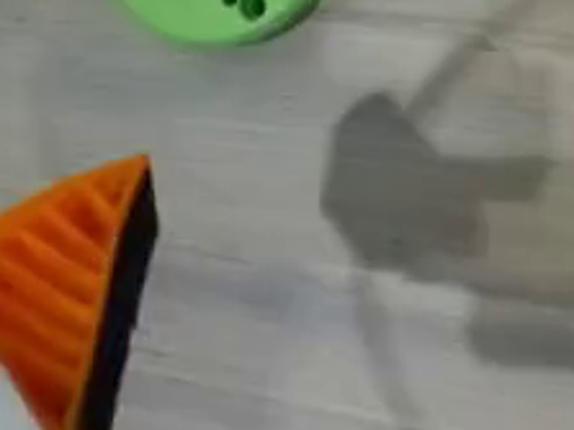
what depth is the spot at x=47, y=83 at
37.3 cm
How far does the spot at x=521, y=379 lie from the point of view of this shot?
34.0 cm
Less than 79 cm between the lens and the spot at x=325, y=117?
yes
